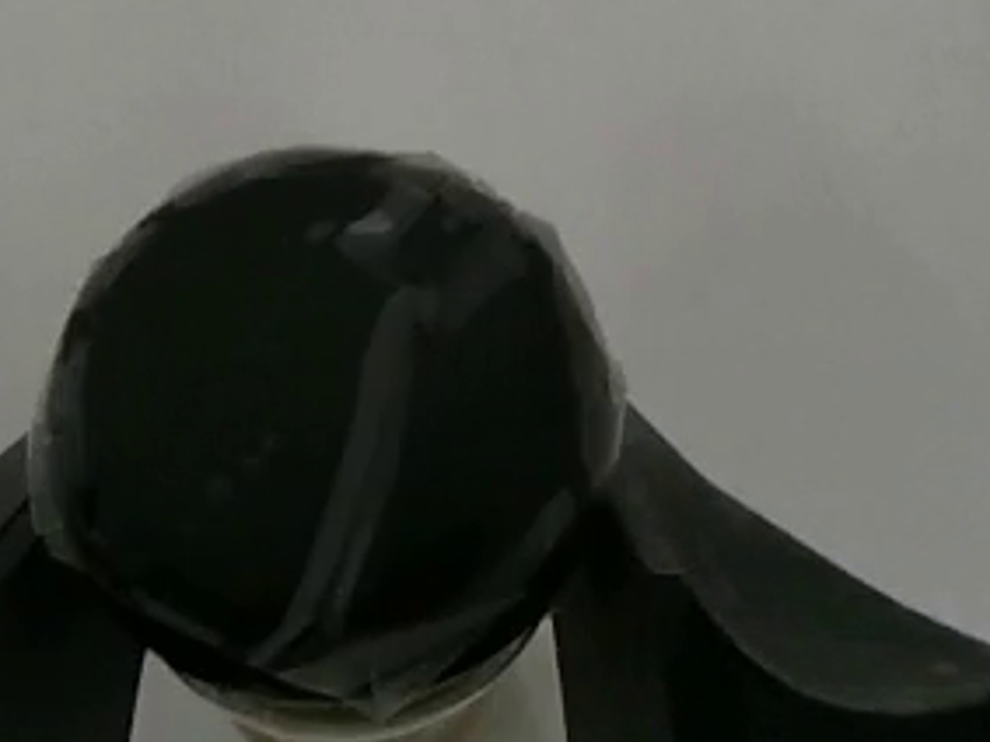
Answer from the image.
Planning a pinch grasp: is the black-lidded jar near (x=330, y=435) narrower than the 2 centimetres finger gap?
Nope.
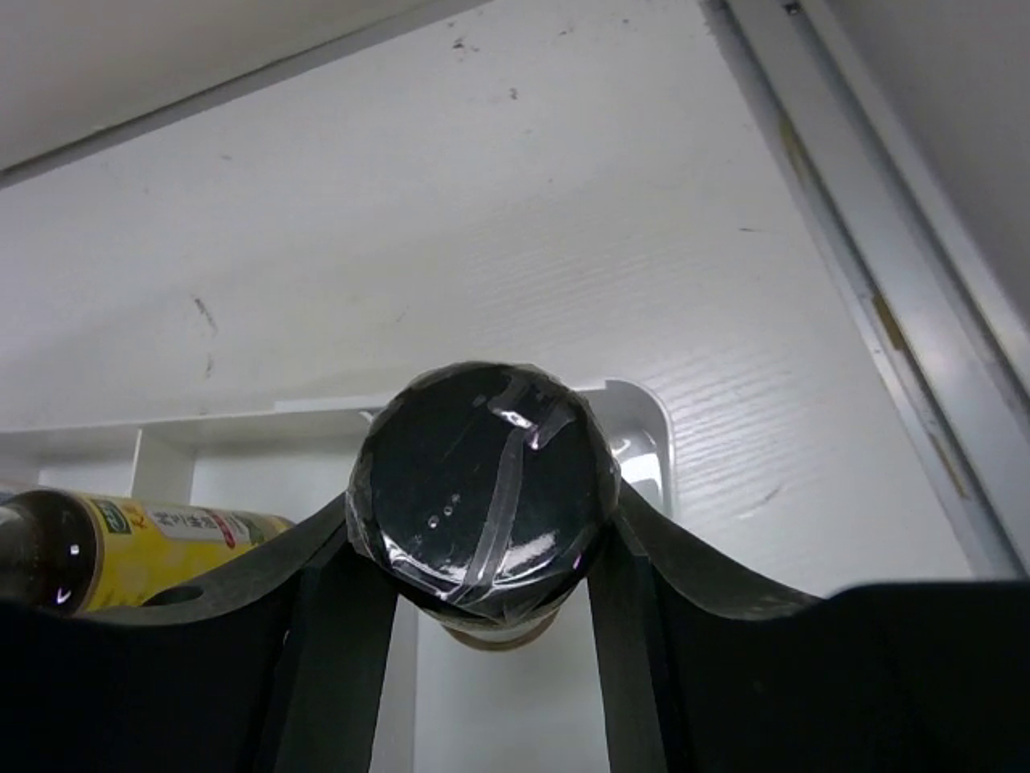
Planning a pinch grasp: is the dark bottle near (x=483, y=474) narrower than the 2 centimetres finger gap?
Nope.
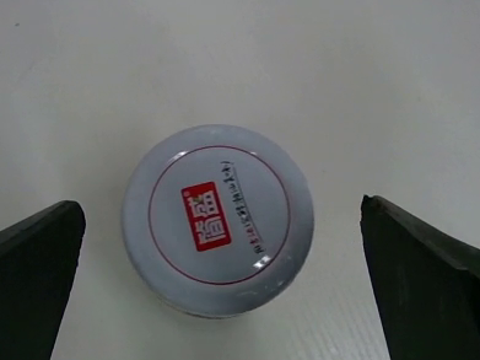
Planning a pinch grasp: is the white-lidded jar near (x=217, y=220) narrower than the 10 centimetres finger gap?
Yep.
